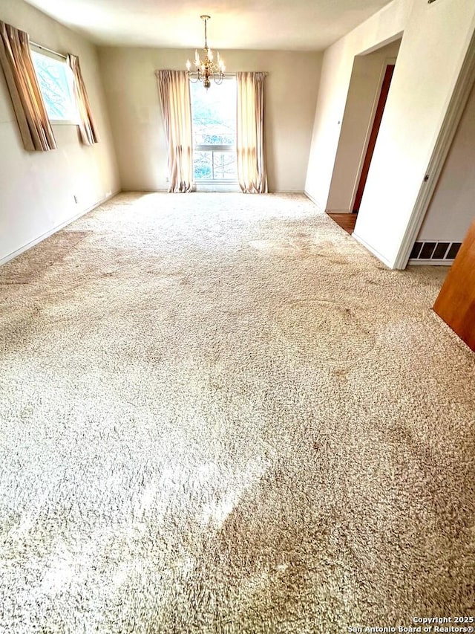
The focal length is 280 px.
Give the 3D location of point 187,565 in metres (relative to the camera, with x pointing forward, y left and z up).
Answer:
(0.91, 0.16, -0.80)

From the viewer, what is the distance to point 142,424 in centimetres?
136

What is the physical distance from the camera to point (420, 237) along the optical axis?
2.74 meters

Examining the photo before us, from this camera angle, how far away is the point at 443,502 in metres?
1.08

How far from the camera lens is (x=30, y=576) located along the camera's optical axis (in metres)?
0.88

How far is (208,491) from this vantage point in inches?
43.6

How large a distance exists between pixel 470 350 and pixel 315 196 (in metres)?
4.27

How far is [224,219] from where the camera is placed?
4.28 meters

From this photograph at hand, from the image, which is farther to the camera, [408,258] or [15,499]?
[408,258]

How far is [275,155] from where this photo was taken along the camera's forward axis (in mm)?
5656

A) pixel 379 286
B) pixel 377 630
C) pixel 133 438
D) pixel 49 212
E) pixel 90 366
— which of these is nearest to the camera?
pixel 377 630

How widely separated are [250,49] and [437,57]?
381 centimetres

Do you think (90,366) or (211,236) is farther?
(211,236)

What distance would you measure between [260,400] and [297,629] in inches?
32.3

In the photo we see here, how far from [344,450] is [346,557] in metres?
0.40

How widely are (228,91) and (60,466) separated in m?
6.24

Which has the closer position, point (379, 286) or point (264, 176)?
point (379, 286)

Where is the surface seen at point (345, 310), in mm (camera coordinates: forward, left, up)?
(2207, -844, 52)

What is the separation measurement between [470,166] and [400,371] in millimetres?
2021

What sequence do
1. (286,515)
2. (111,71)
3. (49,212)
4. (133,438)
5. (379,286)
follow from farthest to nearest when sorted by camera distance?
(111,71), (49,212), (379,286), (133,438), (286,515)

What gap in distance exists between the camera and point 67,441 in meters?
1.28

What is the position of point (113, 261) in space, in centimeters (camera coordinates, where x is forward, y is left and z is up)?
(296, 130, 58)

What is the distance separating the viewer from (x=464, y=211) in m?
2.62
